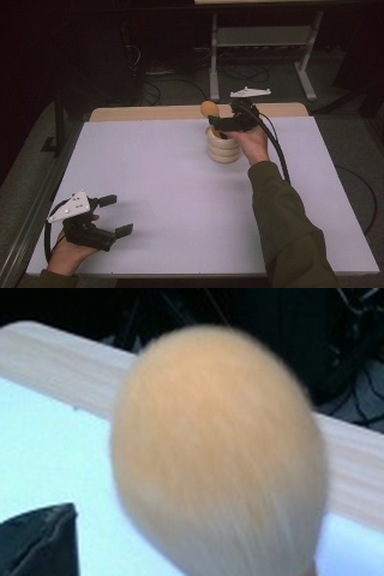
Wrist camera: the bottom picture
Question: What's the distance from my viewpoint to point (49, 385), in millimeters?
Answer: 461

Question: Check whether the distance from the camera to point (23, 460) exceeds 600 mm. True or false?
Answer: false

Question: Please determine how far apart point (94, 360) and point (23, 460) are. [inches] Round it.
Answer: 6

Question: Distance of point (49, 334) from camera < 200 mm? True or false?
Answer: false

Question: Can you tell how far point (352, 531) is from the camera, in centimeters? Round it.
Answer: 27

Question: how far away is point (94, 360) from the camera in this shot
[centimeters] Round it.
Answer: 48

